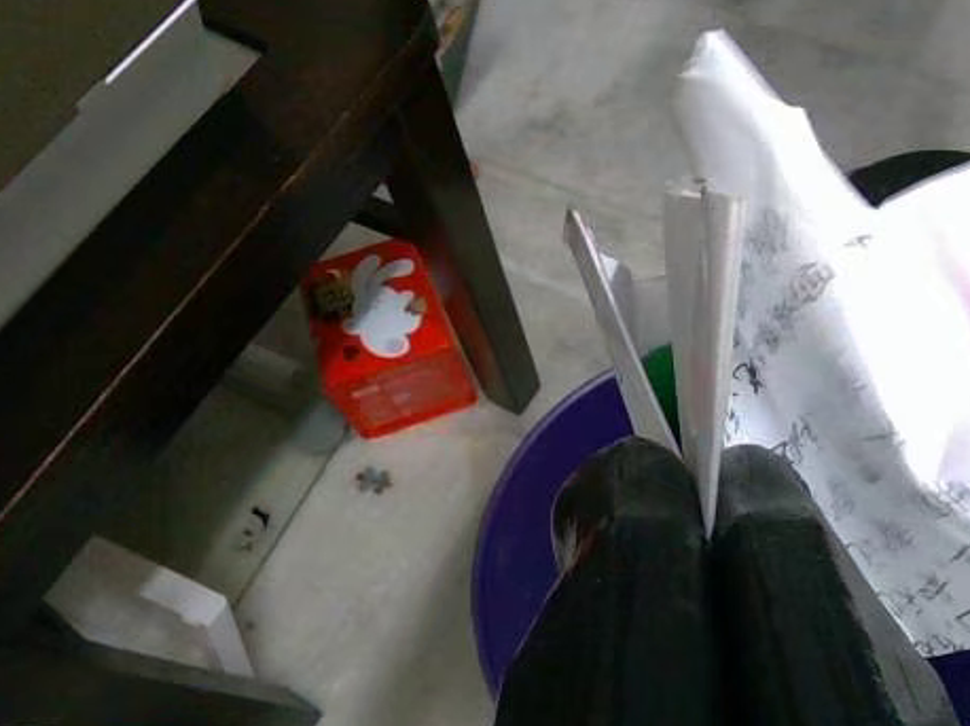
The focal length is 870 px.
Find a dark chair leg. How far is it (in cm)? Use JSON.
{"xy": [437, 202], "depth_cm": 51.9}
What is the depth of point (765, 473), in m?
0.090
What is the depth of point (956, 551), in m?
0.118
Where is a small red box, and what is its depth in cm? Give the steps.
Pixel: (390, 360)
Edges: (354, 253), (410, 421)
Span in pixels = sqrt((410 - 354)^2 + (421 - 253)^2) = 177 px
Physical span: about 15.6 cm
Distance from the camera = focal length * physical span / span in pixels = 870 * 15.6 / 177 = 76.7 cm
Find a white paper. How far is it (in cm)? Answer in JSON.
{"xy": [968, 356], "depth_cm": 11.6}
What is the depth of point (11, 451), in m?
0.338
